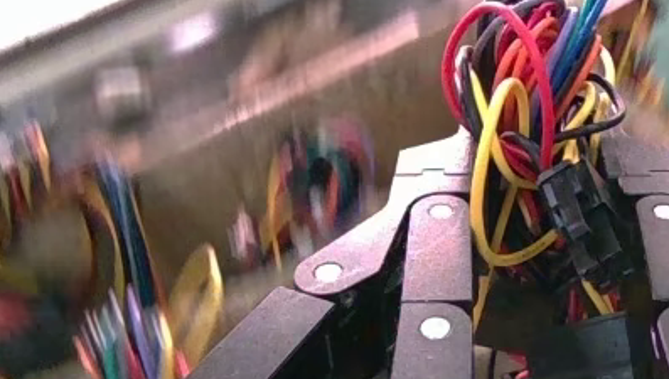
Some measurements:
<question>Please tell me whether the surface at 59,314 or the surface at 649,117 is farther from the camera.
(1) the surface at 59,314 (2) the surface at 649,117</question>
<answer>(1) the surface at 59,314</answer>
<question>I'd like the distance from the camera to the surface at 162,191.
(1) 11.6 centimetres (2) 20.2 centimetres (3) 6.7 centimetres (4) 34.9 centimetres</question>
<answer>(4) 34.9 centimetres</answer>
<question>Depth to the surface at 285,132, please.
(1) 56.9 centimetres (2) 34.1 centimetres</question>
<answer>(2) 34.1 centimetres</answer>
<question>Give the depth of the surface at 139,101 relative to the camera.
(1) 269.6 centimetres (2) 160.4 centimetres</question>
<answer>(2) 160.4 centimetres</answer>
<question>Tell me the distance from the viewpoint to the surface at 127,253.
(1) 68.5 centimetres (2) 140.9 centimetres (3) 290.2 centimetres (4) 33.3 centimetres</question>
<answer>(4) 33.3 centimetres</answer>
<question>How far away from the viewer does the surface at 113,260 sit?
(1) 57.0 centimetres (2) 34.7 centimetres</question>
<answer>(2) 34.7 centimetres</answer>
